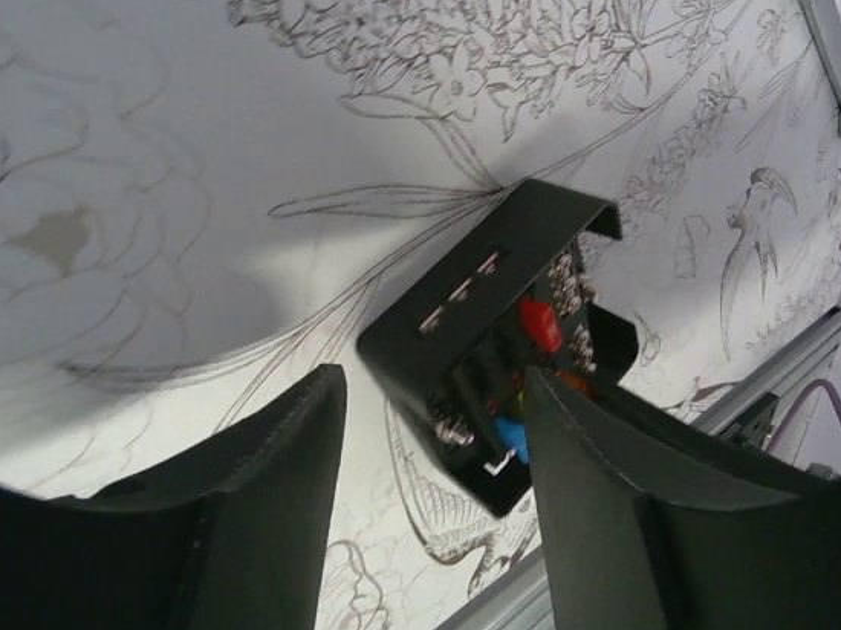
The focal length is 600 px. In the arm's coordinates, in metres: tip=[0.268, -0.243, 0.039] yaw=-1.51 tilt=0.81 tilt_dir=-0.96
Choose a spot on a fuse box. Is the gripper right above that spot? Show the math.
Fuse box: at (456, 303)
Spot straight below the gripper: (337, 324)
Offset right in the image ≈ 0.030 m
Offset up in the image ≈ 0.002 m
Image right, in the arm's axes = (cos(yaw), sin(yaw)) = (cos(-1.51), sin(-1.51)) = (0.061, -0.998)
Image up, in the arm's axes = (-sin(yaw), cos(yaw)) = (0.998, 0.061)
Move = offset right · image right + offset up · image up = 0.030 · (0.061, -0.998) + 0.002 · (0.998, 0.061) = (0.004, -0.030) m
Goal = tip + move = (0.268, -0.243) + (0.004, -0.030) = (0.272, -0.273) m
Distance to move = √(0.004² + (-0.030)²) = 0.030 m
Lined up (within 0.02 m)? 0.030 ≥ 0.02, so no
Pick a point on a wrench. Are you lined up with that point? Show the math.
Wrench: at (829, 28)
Spot straight below the gripper: (337, 324)
Offset right in the image ≈ 0.309 m
Offset up in the image ≈ 0.067 m
Image right, in the arm's axes = (cos(yaw), sin(yaw)) = (cos(-1.51), sin(-1.51)) = (0.061, -0.998)
Image up, in the arm's axes = (-sin(yaw), cos(yaw)) = (0.998, 0.061)
Move = offset right · image right + offset up · image up = 0.309 · (0.061, -0.998) + 0.067 · (0.998, 0.061) = (0.086, -0.304) m
Goal = tip + move = (0.268, -0.243) + (0.086, -0.304) = (0.354, -0.547) m
Distance to move = √(0.086² + (-0.304)²) = 0.316 m
Lined up (within 0.02 m)? 0.316 ≥ 0.02, so no
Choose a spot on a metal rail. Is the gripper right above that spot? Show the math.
Metal rail: at (503, 618)
Spot straight below the gripper: (337, 324)
Offset right in the image ≈ 0.090 m
Offset up in the image ≈ -0.227 m
Image right, in the arm's axes = (cos(yaw), sin(yaw)) = (cos(-1.51), sin(-1.51)) = (0.061, -0.998)
Image up, in the arm's axes = (-sin(yaw), cos(yaw)) = (0.998, 0.061)
Move = offset right · image right + offset up · image up = 0.090 · (0.061, -0.998) + (-0.227) · (0.998, 0.061) = (-0.221, -0.104) m
Goal = tip + move = (0.268, -0.243) + (-0.221, -0.104) = (0.047, -0.347) m
Distance to move = √((-0.221)² + (-0.104)²) = 0.244 m
Lined up (within 0.02 m)? 0.244 ≥ 0.02, so no
